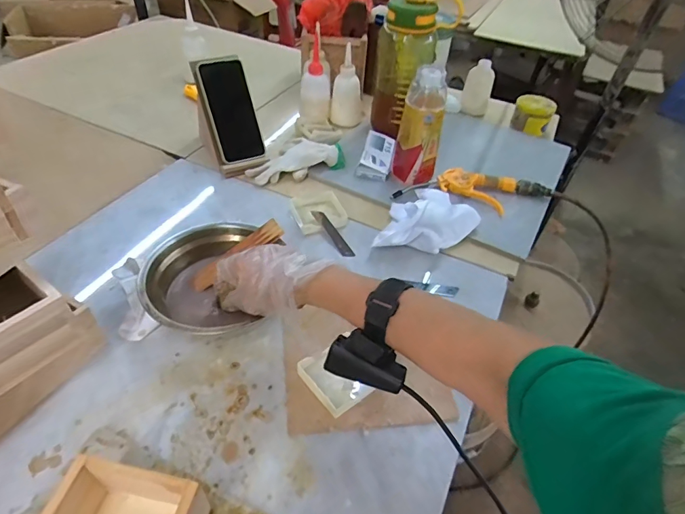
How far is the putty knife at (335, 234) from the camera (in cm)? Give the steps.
Edges: (315, 210), (350, 257)
Actual span across the view ≈ 8.8 cm
Span in the image = √((350 − 315)² + (257 − 210)²) = 59 px
Focal length ≈ 430 px
Depth = focal length × actual span / span in the image = 430 × 8.8 / 59 = 64.1 cm
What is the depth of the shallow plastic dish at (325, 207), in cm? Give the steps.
Edges: (294, 218), (344, 208)
Actual span across the view ≈ 8.1 cm
Span in the image = √((344 − 294)² + (218 − 208)²) = 51 px
Depth = focal length × actual span / span in the image = 430 × 8.1 / 51 = 68.3 cm
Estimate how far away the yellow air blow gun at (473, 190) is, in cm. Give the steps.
Edges: (392, 198), (553, 191)
Actual span across the view ≈ 27.4 cm
Span in the image = √((553 − 392)² + (198 − 191)²) = 161 px
Depth = focal length × actual span / span in the image = 430 × 27.4 / 161 = 73.2 cm
